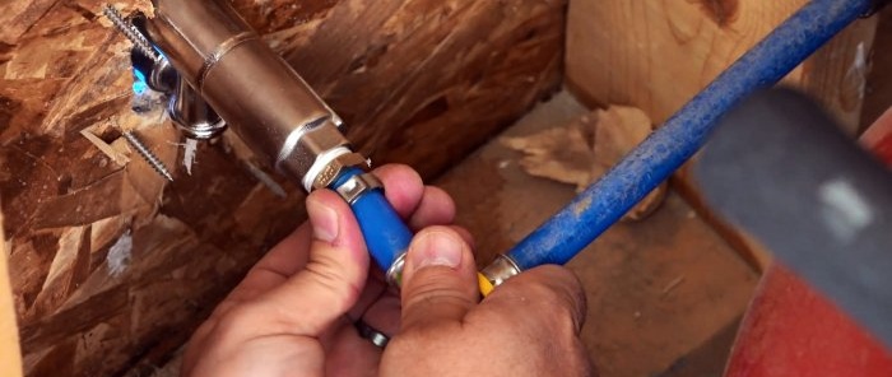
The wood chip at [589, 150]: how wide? Around 4.9cm
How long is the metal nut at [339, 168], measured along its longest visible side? Around 2.5cm
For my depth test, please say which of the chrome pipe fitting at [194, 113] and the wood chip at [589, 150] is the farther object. The wood chip
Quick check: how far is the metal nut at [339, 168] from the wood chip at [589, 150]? Around 34.8cm
